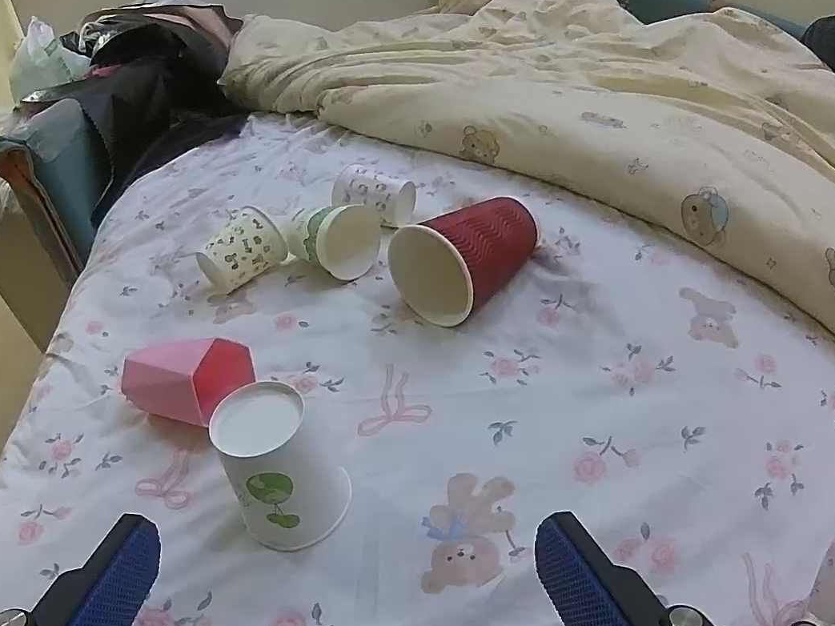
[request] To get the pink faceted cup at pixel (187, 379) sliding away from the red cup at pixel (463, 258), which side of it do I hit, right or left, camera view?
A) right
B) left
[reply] A)
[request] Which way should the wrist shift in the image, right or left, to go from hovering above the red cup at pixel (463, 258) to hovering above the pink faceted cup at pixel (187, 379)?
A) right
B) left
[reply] B)
